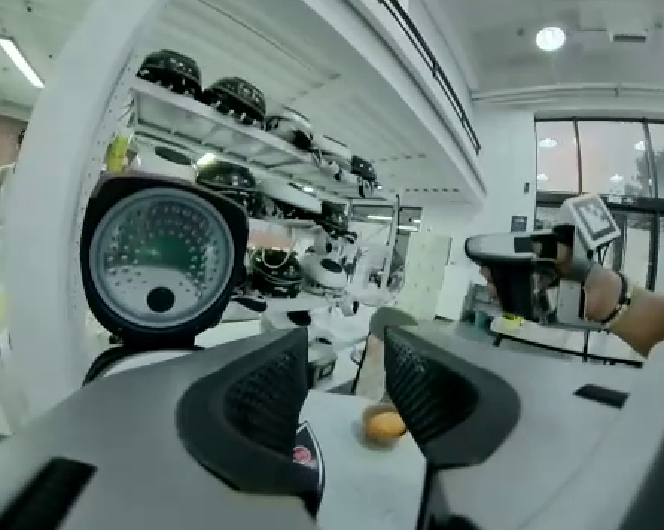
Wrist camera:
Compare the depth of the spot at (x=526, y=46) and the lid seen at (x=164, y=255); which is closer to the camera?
the lid seen at (x=164, y=255)
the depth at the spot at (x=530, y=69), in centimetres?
275.0cm
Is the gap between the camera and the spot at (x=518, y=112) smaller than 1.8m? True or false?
false
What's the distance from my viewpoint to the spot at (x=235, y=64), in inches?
63.4in
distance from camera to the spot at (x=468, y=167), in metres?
2.970m
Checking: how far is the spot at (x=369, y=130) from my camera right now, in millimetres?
2629mm
